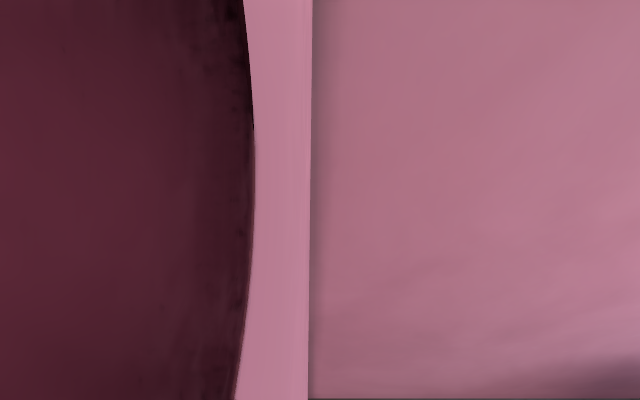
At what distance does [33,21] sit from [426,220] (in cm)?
44.8

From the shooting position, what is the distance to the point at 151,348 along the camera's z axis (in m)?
0.12

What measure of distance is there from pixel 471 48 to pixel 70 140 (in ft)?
1.12

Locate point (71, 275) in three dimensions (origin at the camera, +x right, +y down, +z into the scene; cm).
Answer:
(-7.7, 2.3, 7.8)

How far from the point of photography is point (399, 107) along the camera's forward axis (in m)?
0.31

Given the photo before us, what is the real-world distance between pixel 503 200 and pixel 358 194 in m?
0.23

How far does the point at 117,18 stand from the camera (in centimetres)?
9.3

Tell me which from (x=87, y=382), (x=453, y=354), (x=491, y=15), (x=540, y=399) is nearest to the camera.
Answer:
(x=87, y=382)

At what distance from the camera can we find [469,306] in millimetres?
592

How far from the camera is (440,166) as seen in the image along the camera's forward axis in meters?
0.36

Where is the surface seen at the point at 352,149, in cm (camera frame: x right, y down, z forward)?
(4.5, -6.9, 34.3)

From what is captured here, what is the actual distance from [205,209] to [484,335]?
0.82 meters

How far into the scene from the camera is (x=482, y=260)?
49.0cm

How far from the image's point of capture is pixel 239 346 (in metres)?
0.26

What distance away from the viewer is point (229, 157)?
0.723ft

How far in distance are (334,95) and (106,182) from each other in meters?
0.26

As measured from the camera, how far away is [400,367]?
0.82m

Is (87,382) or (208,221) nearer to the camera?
(87,382)

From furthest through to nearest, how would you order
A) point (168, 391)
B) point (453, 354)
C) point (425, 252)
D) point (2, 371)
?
point (453, 354) > point (425, 252) > point (168, 391) > point (2, 371)

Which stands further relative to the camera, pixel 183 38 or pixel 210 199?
pixel 210 199

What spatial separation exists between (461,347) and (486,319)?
0.16 meters

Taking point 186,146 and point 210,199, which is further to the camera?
point 210,199

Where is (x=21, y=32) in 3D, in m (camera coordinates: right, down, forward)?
(-0.075, -0.042, 0.063)
